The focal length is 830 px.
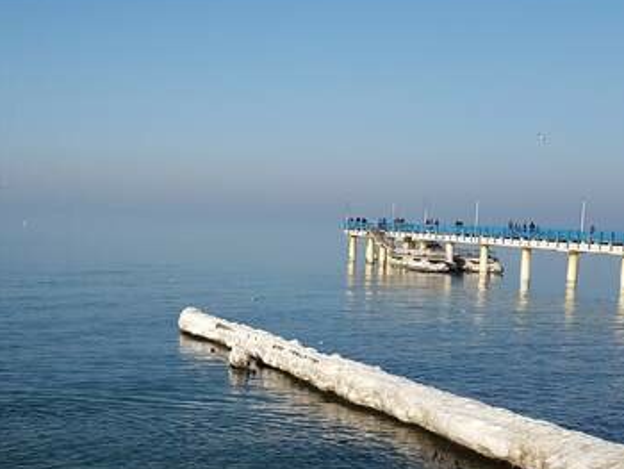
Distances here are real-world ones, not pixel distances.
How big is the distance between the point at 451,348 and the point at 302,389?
17835mm

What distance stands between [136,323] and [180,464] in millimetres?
37969

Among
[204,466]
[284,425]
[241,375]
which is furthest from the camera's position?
[241,375]

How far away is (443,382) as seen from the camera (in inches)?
1918

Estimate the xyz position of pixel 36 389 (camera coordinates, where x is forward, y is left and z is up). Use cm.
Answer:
(4169, 1429, -808)

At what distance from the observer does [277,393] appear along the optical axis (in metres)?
45.4

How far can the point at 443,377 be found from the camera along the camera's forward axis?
50.4 meters

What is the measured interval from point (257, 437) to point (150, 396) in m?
8.70

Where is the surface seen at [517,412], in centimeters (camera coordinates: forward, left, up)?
(4136, -993, -875)

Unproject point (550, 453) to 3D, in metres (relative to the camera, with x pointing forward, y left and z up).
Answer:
(31.69, -8.79, -8.22)

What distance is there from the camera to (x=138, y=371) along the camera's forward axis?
158 feet

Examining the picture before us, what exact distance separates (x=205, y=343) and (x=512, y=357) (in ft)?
70.5

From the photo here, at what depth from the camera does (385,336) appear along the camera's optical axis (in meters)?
66.0

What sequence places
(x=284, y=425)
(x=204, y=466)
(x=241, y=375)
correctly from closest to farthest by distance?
1. (x=204, y=466)
2. (x=284, y=425)
3. (x=241, y=375)

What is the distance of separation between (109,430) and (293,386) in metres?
14.3

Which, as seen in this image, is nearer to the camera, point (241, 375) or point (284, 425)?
point (284, 425)

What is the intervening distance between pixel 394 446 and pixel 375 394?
6.01m

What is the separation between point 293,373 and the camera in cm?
4905

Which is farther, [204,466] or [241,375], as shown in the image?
[241,375]

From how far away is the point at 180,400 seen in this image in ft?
138

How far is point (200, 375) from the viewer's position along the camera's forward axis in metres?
48.9

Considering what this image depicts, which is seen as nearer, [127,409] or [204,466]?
[204,466]

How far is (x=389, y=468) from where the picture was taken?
32.8 meters
